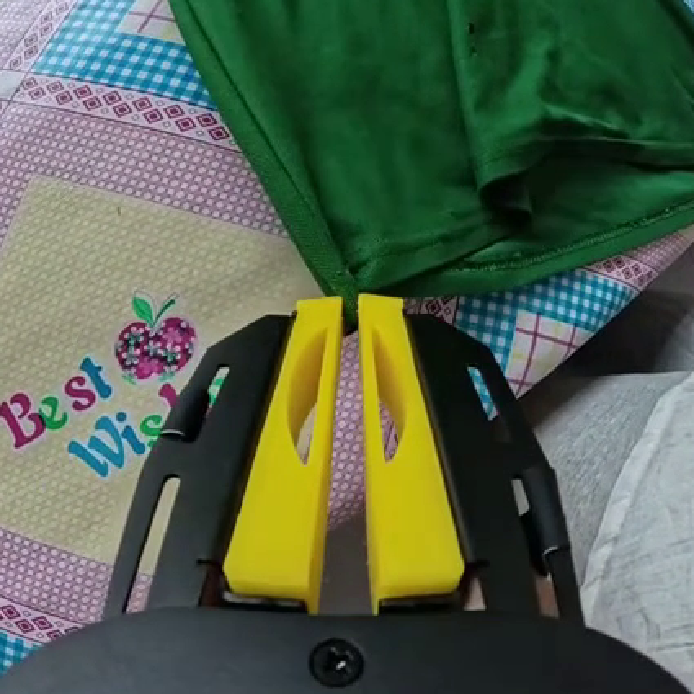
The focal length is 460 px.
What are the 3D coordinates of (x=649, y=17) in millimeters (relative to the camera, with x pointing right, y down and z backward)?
(273, -290, -288)

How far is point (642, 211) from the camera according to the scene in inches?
10.48

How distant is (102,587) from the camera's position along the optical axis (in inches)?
7.47

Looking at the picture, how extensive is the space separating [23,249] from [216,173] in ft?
0.339

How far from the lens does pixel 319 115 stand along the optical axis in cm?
21.8

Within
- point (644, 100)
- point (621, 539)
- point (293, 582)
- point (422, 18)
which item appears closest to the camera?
point (293, 582)

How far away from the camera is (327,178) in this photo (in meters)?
0.216

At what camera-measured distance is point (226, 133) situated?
0.212m

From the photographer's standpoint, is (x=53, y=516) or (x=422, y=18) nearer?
(x=53, y=516)

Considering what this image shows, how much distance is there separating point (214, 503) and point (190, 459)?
1.1 cm

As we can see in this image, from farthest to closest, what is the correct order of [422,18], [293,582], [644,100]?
[644,100] → [422,18] → [293,582]

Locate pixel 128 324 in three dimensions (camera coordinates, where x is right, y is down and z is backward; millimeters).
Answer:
(-102, -10, -200)

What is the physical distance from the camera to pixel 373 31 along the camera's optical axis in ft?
0.743

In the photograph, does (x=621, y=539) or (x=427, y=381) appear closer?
(x=427, y=381)

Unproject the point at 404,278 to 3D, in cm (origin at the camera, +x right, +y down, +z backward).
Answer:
(2.8, -3.3, -22.1)

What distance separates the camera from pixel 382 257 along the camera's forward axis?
0.217 m

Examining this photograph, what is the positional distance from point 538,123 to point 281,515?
256 mm

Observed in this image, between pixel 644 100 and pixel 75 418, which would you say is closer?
pixel 75 418

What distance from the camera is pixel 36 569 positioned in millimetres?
183

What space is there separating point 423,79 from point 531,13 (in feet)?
0.399

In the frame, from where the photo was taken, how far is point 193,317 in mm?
208

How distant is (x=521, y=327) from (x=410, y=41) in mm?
181

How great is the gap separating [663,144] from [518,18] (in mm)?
140
